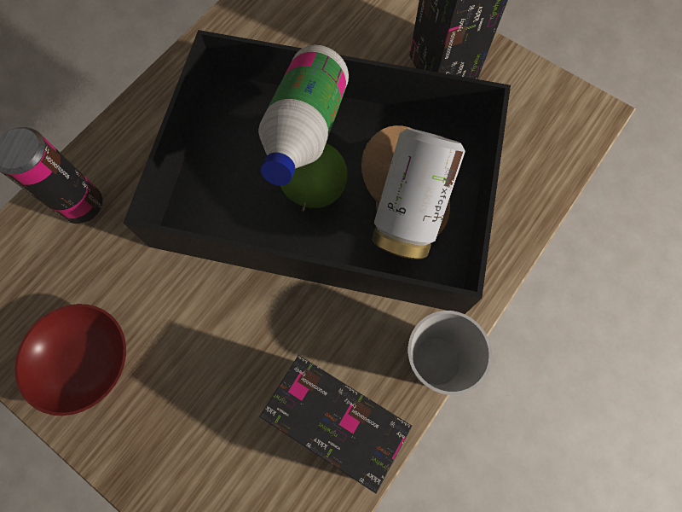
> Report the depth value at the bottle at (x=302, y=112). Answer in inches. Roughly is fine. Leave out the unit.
19
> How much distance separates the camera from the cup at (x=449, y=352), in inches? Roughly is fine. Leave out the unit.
22
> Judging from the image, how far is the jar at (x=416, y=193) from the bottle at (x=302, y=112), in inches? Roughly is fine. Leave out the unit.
5
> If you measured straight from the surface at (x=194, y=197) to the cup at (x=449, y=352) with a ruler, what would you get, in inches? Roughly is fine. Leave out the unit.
14
